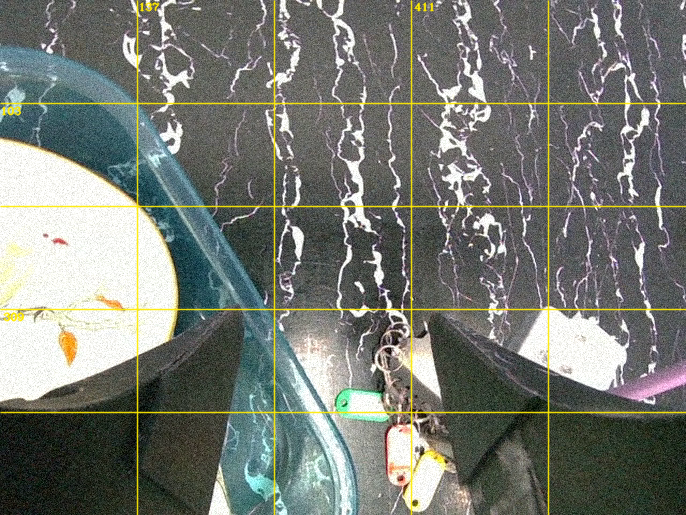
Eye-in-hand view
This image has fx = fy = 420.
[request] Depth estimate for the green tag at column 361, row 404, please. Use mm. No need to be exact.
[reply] 339mm
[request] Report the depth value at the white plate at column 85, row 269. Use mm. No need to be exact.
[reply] 264mm
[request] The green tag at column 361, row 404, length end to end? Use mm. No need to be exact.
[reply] 42mm
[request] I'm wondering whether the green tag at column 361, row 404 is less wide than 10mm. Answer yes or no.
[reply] no
